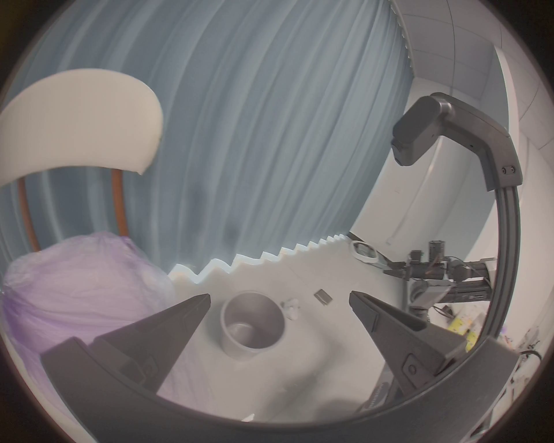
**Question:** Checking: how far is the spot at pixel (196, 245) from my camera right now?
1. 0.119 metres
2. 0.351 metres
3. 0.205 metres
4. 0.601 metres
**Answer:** 4. 0.601 metres

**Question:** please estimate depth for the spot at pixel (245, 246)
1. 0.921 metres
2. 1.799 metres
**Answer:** 1. 0.921 metres

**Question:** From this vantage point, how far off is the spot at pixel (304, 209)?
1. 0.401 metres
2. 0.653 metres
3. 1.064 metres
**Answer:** 3. 1.064 metres

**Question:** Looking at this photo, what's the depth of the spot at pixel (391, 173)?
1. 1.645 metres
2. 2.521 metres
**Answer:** 1. 1.645 metres

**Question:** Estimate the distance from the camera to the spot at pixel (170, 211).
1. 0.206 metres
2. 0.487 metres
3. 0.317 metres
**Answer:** 2. 0.487 metres

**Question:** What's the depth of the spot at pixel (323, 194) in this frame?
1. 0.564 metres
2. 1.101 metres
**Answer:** 2. 1.101 metres

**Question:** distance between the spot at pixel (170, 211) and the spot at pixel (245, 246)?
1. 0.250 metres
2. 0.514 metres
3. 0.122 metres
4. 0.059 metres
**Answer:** 2. 0.514 metres

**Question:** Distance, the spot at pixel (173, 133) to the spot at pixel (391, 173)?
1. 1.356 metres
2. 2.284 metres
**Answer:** 2. 2.284 metres

